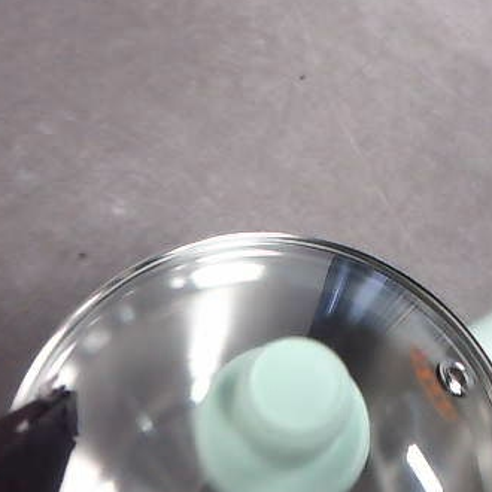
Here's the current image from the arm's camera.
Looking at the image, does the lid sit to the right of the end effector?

No.

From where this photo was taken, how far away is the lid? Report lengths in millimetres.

222mm.

